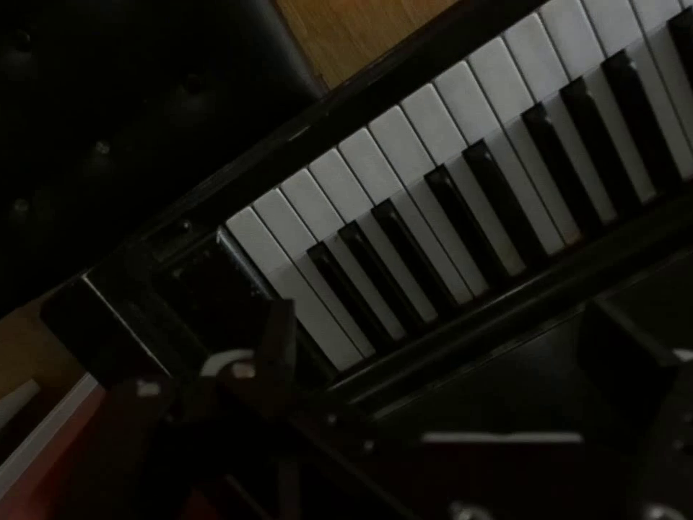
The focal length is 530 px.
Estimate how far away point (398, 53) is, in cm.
35.6
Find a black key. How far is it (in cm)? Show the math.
Position in the image: (538, 121)
Edge pixels: (531, 108), (595, 234)
Size in the image = √((595 − 531)² + (234 − 108)²) = 141 px
Real size ≈ 9.7 cm
Depth = focal length × real size ÷ size in the image = 530 × 9.7 ÷ 141 = 36.5 cm
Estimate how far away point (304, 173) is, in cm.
35.1
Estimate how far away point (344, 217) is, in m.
0.36
